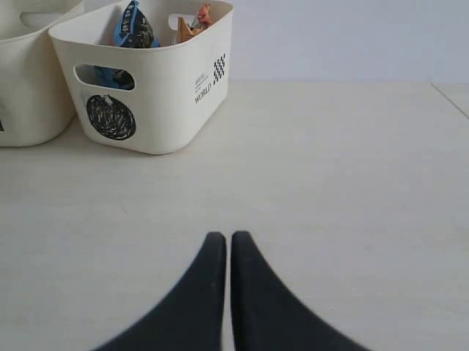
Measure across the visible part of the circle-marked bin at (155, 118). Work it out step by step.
Actual span ~ 22.9 cm
Opposite edges: (66, 77), (227, 77)
Span in the image = 227 - 66 = 161 px
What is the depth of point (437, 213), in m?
0.38
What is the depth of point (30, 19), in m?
0.61
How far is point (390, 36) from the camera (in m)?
0.61
